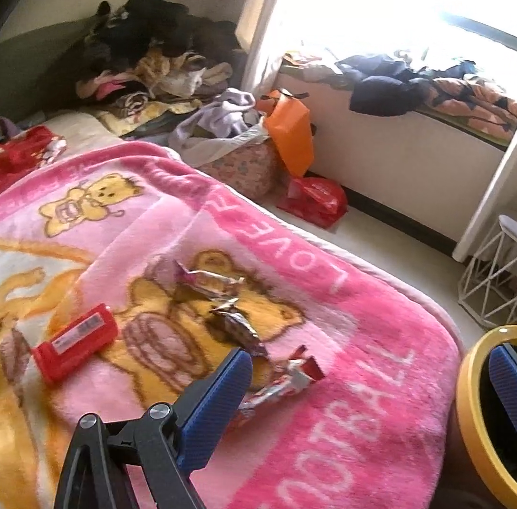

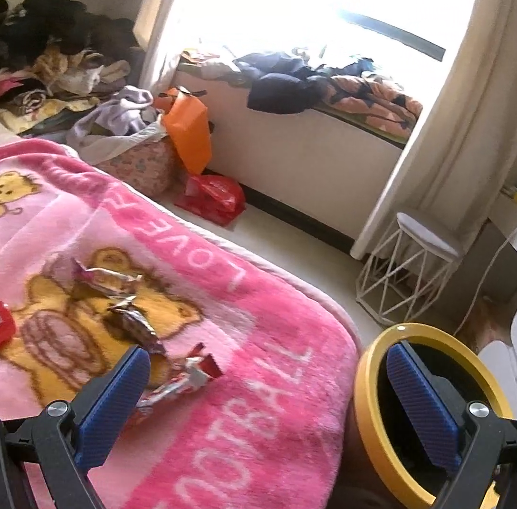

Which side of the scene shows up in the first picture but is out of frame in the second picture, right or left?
left
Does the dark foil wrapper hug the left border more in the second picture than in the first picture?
yes
